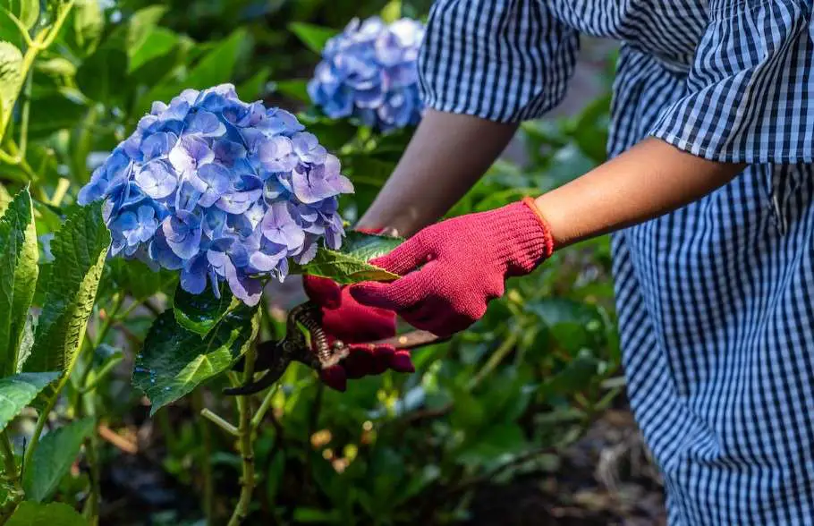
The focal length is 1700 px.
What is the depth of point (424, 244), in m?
1.583
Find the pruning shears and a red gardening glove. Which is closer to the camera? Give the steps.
Pruning shears: at (311, 353), depth ~ 171.9 cm
Red gardening glove: at (458, 267), depth ~ 155.8 cm
Compare the depths: 155.8 < 171.9
Closer to the camera: red gardening glove
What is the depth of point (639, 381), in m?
2.113
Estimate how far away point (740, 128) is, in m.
1.629
